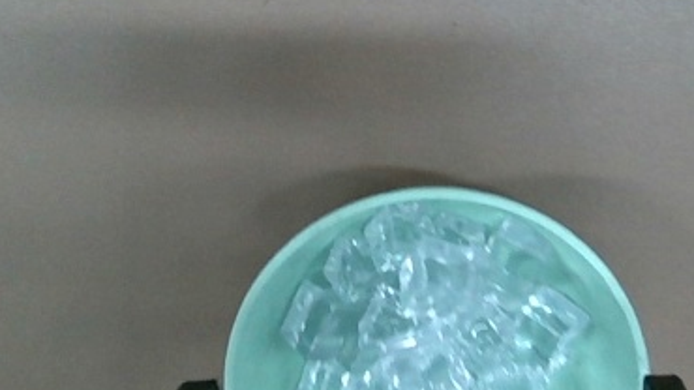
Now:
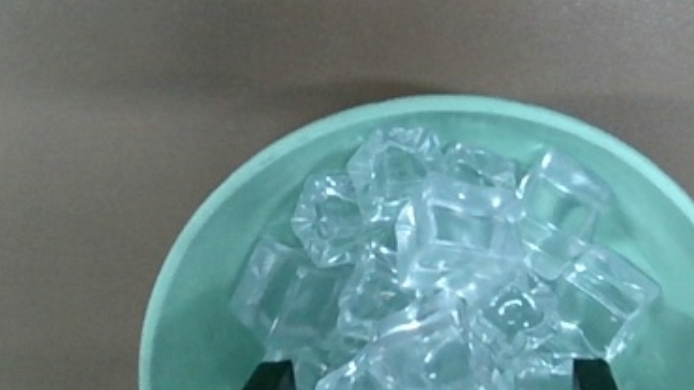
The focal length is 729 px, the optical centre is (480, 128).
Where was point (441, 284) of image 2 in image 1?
[431, 313]
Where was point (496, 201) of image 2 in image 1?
[470, 255]
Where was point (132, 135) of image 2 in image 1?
[205, 206]
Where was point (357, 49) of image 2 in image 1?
[370, 143]
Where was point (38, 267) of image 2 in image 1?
[132, 303]
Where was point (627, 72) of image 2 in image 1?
[566, 158]
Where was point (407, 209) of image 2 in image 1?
[407, 261]
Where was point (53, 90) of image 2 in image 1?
[149, 174]
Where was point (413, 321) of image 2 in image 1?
[412, 341]
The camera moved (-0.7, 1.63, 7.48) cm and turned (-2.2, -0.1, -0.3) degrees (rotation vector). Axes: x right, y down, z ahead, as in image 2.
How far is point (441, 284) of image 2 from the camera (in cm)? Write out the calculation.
Same point in image 1: (431, 313)
Lens distortion: small
Corrected for the turn = (431, 313) rotated by (2.2, 0.1, 0.3) degrees = (432, 283)
Disparity in x = 432 - 441 = -9 px, too small to triangulate
Estimated depth ≈ 18.2 cm
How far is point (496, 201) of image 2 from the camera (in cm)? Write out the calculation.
Same point in image 1: (470, 255)
Lens distortion: small
Corrected for the turn = (470, 255) rotated by (2.2, 0.1, 0.3) degrees = (471, 226)
Disparity in x = 471 - 496 = -25 px
Pixels from centre = 471 - 480 = -9 px
Depth = (focal length × move right - pixels from centre × move ahead) / disparity = (729 × (-0.7) - (-9) × 7.48) / (-25) = (-510.3 - (-67.32)) / (-25) = -442.98 / (-25) = 17.7 cm
